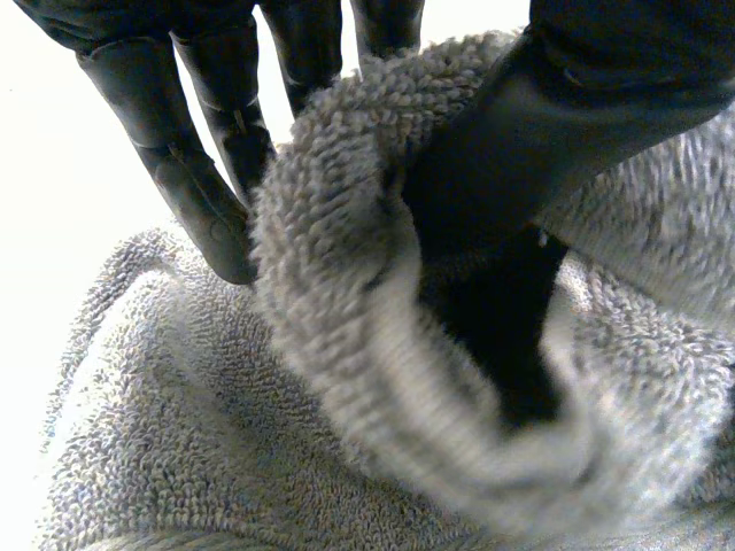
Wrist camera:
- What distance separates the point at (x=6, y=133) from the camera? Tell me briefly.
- Looks like 55.3 cm.
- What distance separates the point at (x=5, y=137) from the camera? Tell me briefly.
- Looks like 55.1 cm.
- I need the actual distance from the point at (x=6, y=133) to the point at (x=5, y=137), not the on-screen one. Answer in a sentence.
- It comes to 0.5 cm.
